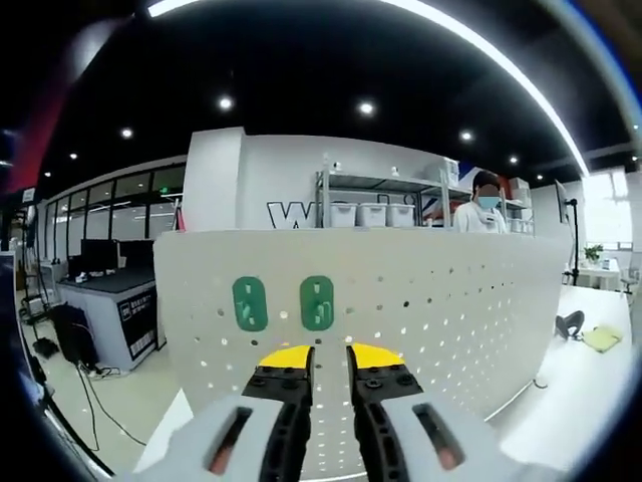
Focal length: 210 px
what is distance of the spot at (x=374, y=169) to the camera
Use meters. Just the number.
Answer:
2.76
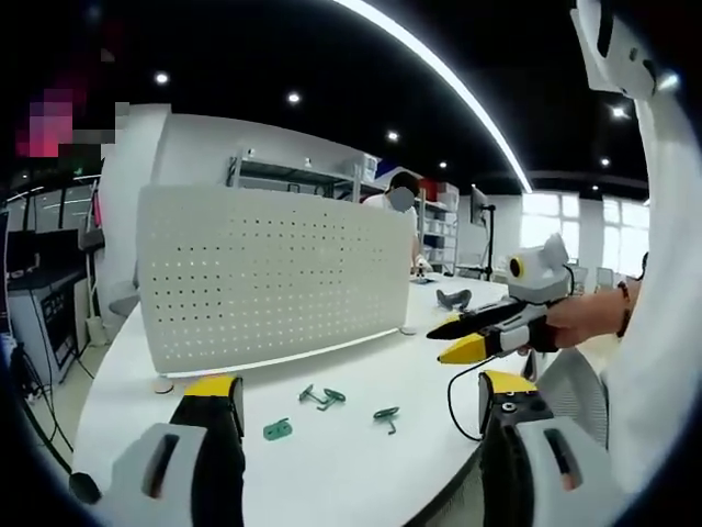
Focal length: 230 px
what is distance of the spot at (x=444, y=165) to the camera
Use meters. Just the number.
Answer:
4.41
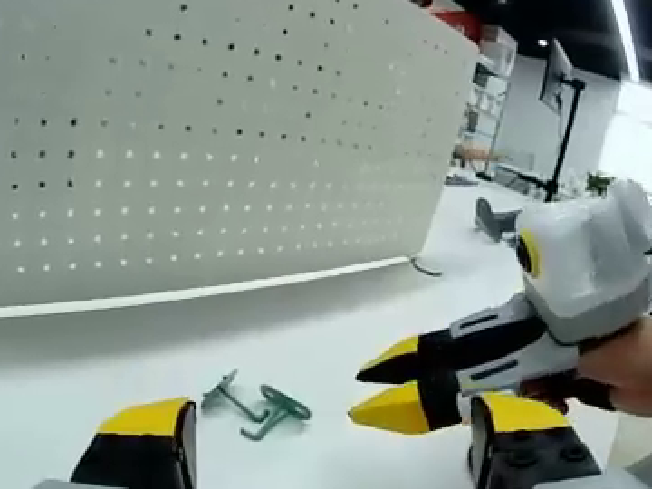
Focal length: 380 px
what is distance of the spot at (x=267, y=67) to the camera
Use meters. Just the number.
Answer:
0.33
